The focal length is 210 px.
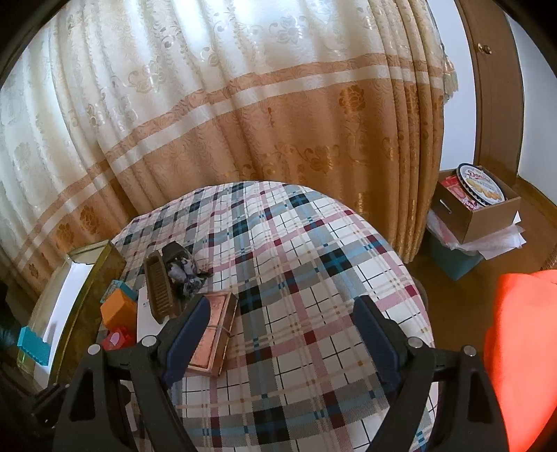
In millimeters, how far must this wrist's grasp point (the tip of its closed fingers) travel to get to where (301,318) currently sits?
34

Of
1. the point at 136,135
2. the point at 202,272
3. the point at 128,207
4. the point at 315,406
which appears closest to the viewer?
the point at 315,406

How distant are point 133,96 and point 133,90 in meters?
0.013

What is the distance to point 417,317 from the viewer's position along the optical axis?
118 millimetres

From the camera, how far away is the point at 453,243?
1.834 ft

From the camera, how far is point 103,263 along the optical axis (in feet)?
0.792

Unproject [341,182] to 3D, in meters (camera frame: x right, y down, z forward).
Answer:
(0.172, -0.163, 0.580)

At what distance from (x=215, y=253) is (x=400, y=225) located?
23.94 inches

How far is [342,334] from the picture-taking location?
13.1 centimetres

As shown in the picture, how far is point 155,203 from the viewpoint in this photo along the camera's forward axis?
1.462 ft

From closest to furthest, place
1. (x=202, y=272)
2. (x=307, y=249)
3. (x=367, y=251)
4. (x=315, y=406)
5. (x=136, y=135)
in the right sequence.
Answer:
(x=315, y=406), (x=367, y=251), (x=307, y=249), (x=202, y=272), (x=136, y=135)

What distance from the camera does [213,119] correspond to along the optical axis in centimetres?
34.0

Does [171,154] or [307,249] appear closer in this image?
[307,249]

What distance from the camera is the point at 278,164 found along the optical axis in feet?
1.508

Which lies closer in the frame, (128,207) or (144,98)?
(144,98)

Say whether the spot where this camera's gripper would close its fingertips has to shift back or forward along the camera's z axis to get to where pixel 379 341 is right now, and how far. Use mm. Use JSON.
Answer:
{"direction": "back", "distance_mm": 54}

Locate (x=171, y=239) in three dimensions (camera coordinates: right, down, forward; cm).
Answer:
(-17.0, 0.0, 30.1)

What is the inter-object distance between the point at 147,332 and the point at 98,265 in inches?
7.09

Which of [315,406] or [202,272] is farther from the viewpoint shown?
[202,272]

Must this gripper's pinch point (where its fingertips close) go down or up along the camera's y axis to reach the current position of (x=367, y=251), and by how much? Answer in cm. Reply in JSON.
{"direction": "up", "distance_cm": 2.6}

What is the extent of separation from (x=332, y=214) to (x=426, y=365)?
0.187 meters

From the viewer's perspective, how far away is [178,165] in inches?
15.77

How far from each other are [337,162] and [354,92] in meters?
0.210

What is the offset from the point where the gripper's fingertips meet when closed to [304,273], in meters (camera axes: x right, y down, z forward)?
(0.019, -0.008, 0.053)

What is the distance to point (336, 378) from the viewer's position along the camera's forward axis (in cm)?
10.9

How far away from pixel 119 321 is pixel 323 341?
19.7 centimetres

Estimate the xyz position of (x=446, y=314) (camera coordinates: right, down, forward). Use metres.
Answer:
(0.631, 0.288, 0.599)
